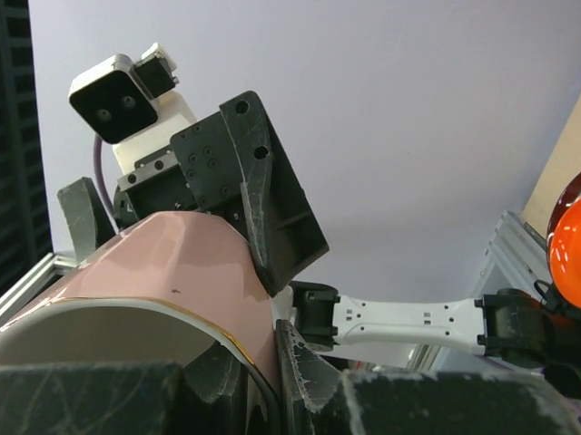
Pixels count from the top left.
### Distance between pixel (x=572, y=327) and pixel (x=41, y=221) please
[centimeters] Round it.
305

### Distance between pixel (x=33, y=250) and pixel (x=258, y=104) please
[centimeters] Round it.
307

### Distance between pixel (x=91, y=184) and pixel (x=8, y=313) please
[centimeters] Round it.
67

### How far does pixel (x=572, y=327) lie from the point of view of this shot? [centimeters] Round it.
51

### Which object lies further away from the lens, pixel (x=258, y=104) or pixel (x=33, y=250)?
pixel (x=33, y=250)

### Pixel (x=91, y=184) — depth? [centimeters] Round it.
24

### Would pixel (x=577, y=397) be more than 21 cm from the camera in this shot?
yes

